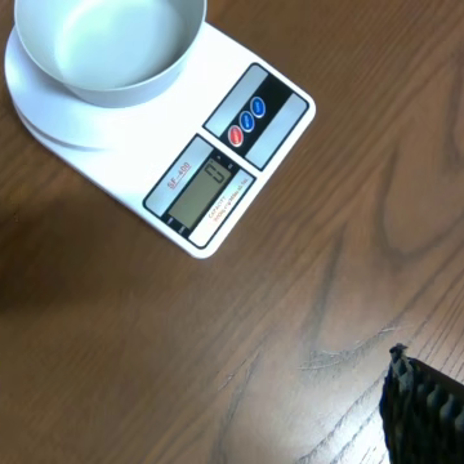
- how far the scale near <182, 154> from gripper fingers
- 22.6 cm
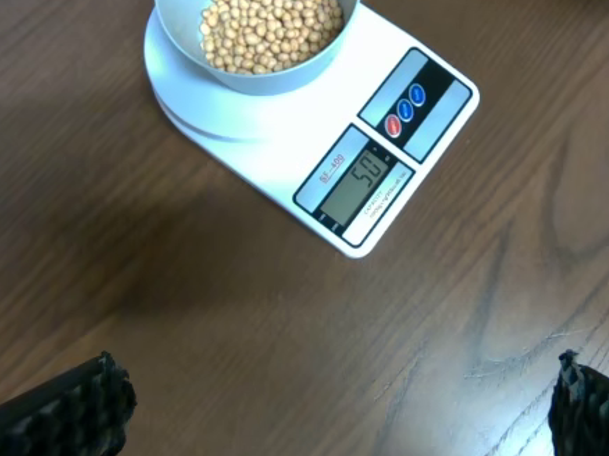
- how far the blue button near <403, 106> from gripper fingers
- 25.2 cm
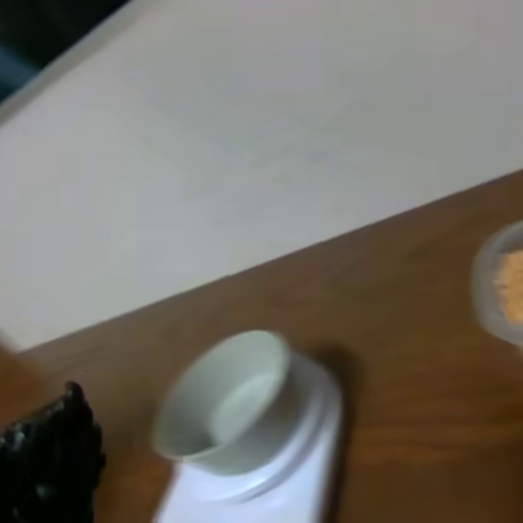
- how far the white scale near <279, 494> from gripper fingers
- 27.7 cm
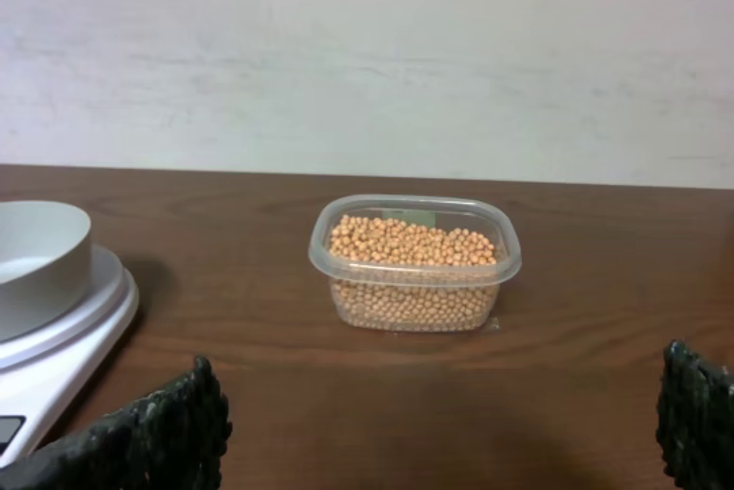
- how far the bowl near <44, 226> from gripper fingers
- 36.5 cm
